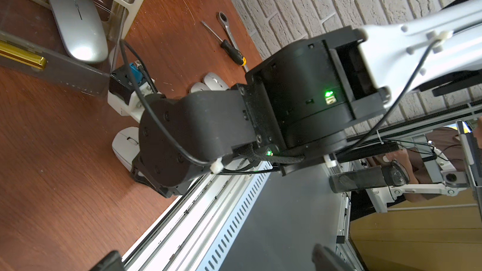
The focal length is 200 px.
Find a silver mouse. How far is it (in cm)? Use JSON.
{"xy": [78, 21], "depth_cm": 26.7}
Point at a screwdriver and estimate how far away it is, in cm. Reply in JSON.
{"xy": [234, 53], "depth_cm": 54.6}
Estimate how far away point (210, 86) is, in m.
0.450
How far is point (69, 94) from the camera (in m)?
0.275
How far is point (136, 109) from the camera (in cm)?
21.6
